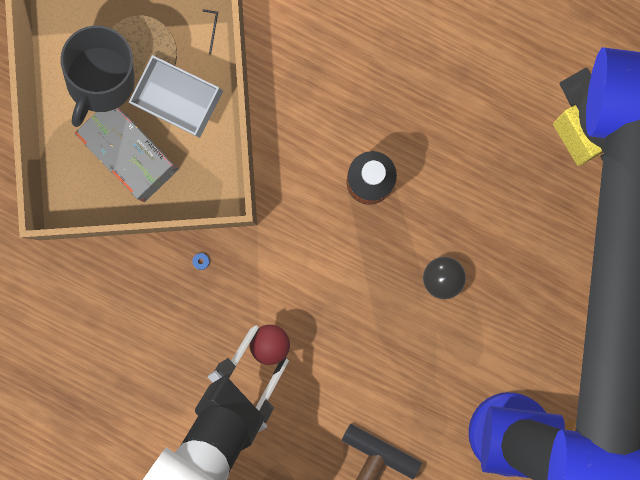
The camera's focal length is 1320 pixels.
**Not the pixel distance, the real one: how far is the bottle seen at (371, 177) from the tray seen at (176, 96)? In metres, please. No need to be exact.**
0.3 metres

**is the bottle seen at (371, 177) nearer to camera compared to the spot at (628, 355)**
no

**So how far away from us is the mug seen at (97, 70) in this picture? In metres, please. No need to be exact.**
1.7 metres

**What's the range from the camera to the spot at (430, 99)? In metres, please. No need to be exact.**
1.8 metres

